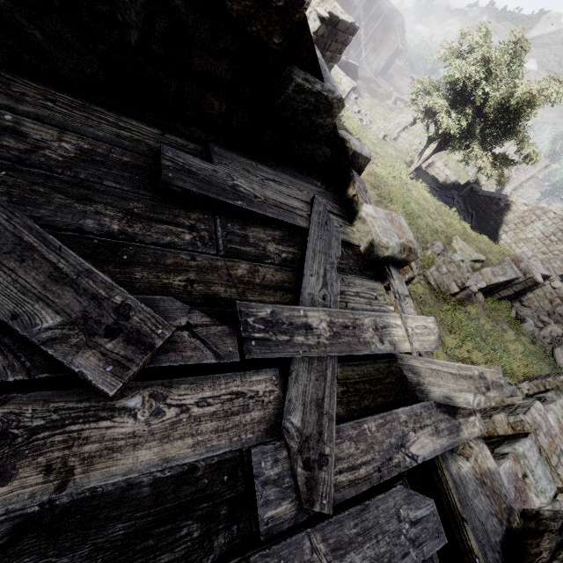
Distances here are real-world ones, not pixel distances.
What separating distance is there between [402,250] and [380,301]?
2.25ft

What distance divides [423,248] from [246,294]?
13452 mm

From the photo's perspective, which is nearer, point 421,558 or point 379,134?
point 421,558

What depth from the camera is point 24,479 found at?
0.98 m

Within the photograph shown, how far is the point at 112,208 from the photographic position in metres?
1.70

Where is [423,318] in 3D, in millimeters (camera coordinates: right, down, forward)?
(1551, 398, 3072)

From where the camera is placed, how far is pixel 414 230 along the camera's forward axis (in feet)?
41.7

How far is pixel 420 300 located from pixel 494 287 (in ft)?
23.5

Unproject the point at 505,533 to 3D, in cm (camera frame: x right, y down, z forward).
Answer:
(180, 203, 227)

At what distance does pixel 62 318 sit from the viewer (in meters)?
1.14

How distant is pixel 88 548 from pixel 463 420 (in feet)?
9.28

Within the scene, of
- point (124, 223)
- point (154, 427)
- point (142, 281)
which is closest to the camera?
point (154, 427)

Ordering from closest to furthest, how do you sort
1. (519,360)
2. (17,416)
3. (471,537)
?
(17,416)
(471,537)
(519,360)

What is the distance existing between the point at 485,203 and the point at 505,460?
26837 millimetres

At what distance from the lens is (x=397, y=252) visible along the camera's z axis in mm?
2982

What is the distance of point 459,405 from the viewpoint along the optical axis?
96.8 inches

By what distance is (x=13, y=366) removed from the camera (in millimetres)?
1062

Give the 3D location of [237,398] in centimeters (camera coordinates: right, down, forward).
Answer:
(-24, 63, 152)

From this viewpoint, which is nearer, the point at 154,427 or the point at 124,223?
the point at 154,427

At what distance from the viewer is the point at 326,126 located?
2.78 m

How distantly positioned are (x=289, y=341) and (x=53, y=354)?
3.88ft

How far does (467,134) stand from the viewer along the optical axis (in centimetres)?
2103

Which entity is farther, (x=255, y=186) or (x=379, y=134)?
(x=379, y=134)
